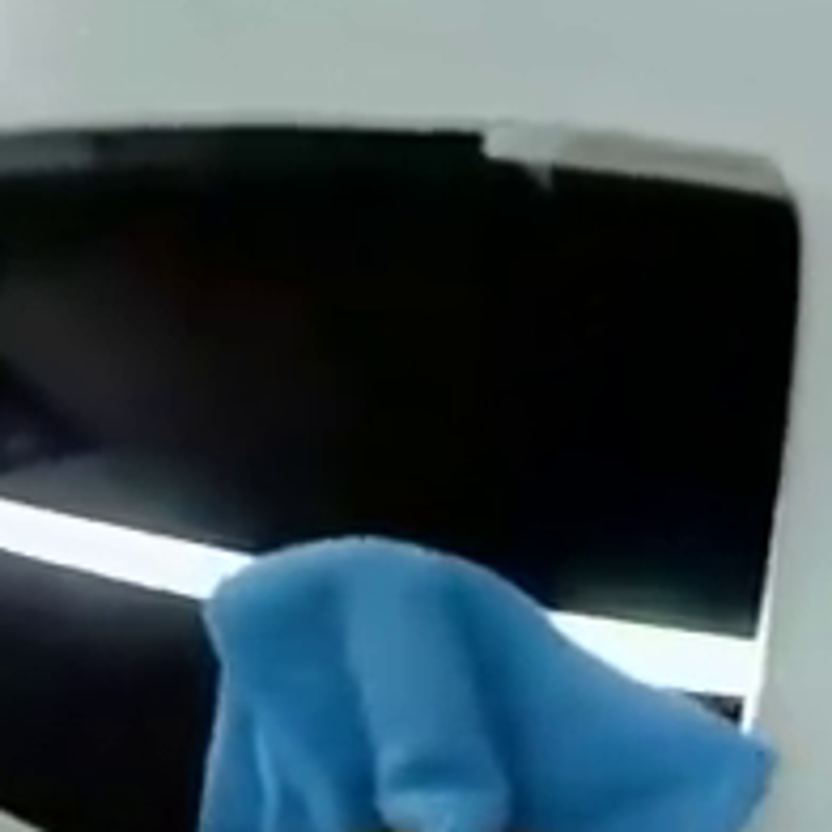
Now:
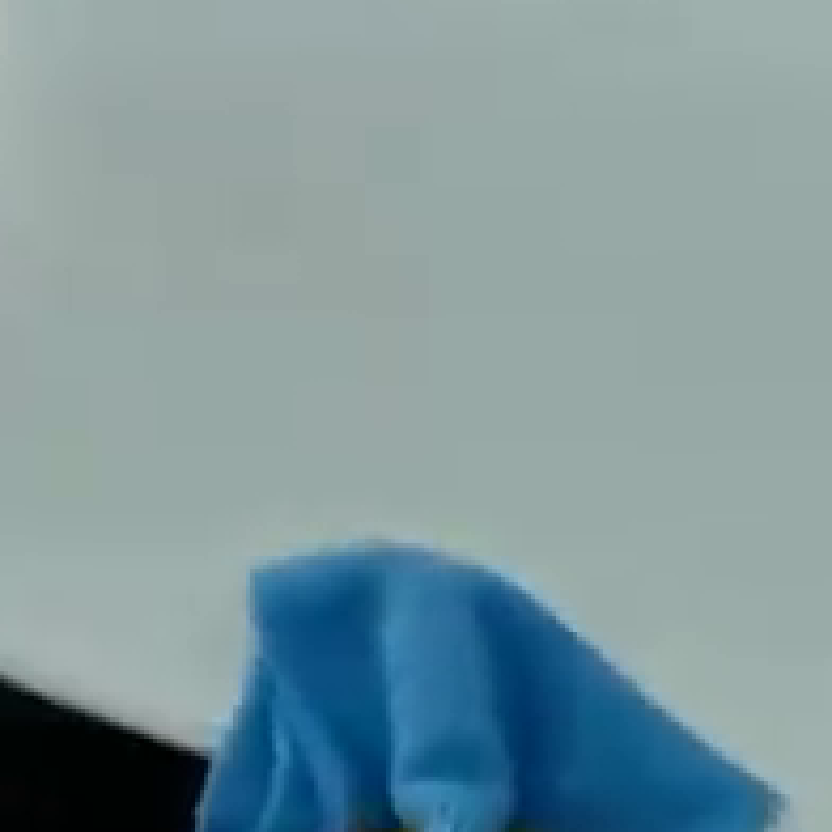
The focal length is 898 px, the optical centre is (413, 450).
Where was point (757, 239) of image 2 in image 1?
out of view
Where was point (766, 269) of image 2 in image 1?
out of view
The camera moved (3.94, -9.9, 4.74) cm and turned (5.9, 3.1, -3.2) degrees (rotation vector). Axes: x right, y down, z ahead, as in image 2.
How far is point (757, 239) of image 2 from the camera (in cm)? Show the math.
Match in image 1: out of view, so can't triangulate
Depth by eye ~ 18.6 cm
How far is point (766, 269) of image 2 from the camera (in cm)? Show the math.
Match in image 1: out of view, so can't triangulate
Depth by eye ~ 18.2 cm
